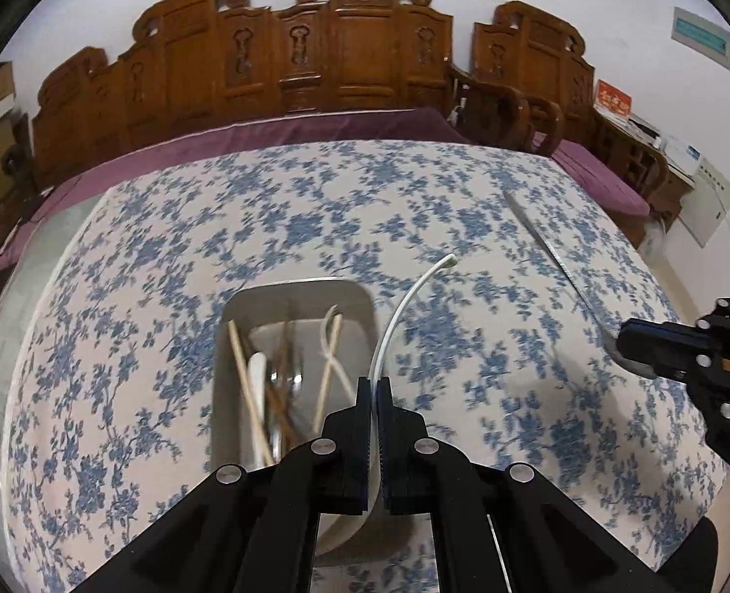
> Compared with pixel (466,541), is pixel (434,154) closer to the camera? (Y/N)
N
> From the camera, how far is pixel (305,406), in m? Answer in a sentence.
The picture puts pixel (305,406) at a depth of 0.230 metres.
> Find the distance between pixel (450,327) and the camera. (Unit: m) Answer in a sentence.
In this image, the depth of pixel (450,327) is roughly 0.286 metres.
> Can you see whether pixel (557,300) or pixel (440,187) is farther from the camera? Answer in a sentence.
Of pixel (557,300) and pixel (440,187), the camera is farther from pixel (440,187).
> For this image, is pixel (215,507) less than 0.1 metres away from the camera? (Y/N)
Y
